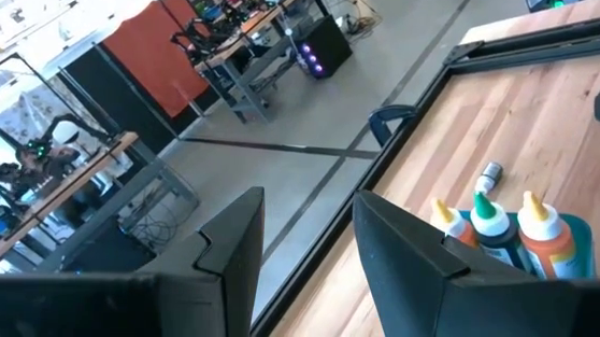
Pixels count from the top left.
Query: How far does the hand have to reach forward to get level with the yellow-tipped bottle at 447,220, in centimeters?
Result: 17.6
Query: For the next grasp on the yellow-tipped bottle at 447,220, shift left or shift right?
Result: right
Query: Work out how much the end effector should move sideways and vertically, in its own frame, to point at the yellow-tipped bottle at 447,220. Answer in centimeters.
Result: right by 13.7, then down by 11.5
